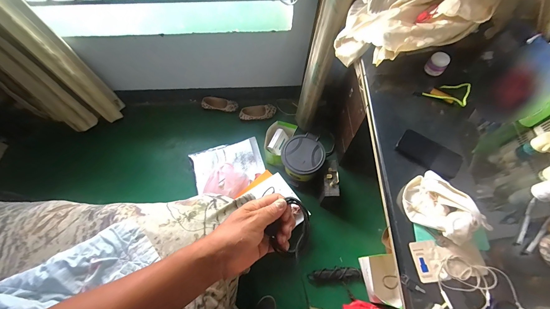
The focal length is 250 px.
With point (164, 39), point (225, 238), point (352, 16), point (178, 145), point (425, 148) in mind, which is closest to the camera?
point (225, 238)

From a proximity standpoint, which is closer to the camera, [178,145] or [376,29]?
[376,29]

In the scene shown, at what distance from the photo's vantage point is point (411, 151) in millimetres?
696

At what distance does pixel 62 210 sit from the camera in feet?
2.57

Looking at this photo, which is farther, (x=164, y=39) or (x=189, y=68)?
(x=189, y=68)

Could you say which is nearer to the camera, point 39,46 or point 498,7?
point 498,7

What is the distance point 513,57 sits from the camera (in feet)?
2.56

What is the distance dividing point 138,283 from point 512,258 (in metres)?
0.88

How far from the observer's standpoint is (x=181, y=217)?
77.0 centimetres

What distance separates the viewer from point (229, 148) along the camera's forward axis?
159.5 centimetres

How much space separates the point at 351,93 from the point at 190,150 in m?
1.08

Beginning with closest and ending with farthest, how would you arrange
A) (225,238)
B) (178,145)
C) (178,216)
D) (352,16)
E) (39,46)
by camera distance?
1. (225,238)
2. (178,216)
3. (352,16)
4. (39,46)
5. (178,145)

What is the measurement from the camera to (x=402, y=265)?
0.57m

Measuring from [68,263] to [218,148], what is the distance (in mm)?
1048

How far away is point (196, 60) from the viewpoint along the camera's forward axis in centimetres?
163.8

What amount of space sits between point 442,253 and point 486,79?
65.3cm

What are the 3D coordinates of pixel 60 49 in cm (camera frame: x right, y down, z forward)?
(-102.8, -50.6, 118.6)

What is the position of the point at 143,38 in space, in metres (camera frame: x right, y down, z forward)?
(-0.752, -0.665, 1.409)

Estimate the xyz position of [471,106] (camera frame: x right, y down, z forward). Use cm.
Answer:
(73.6, -17.9, 92.5)

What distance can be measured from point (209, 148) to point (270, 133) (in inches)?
17.02

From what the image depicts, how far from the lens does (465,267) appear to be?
1.843 ft

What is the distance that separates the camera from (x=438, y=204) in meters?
0.60

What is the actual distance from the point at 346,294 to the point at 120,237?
1.05 metres
